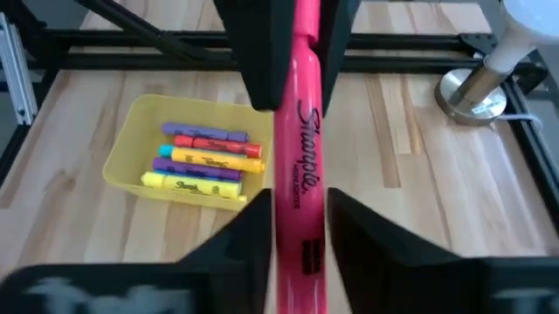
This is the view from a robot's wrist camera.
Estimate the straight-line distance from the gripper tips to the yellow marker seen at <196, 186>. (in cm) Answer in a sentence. The distance separating the yellow marker seen at <196, 186> from the fingertips is 26.1 centimetres.
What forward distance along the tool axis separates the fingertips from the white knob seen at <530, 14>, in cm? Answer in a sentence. The approach depth from the fingertips to the white knob seen at <530, 14> is about 23.4 centimetres.
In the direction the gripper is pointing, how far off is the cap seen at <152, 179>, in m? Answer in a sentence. The approach-axis offset between the TCP and the cap seen at <152, 179> is 0.221 metres.
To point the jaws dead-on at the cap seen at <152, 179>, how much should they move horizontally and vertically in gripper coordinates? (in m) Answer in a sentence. To center the cap seen at <152, 179> on the tool axis, the gripper moves 0.166 metres left and 0.095 metres down.
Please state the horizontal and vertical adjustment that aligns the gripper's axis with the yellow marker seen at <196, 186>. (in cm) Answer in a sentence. The sideways and vertical offset from the gripper's axis to the yellow marker seen at <196, 186> is 10.9 centimetres left and 10.1 centimetres down.
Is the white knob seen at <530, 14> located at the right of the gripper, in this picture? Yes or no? Yes.
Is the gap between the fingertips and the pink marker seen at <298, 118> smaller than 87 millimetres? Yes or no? Yes.
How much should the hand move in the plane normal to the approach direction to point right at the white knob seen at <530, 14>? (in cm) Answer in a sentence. In the gripper's own frame, pointing the fingers straight at the white knob seen at <530, 14> calls for a shift of 25.5 centimetres right and 9.0 centimetres up.
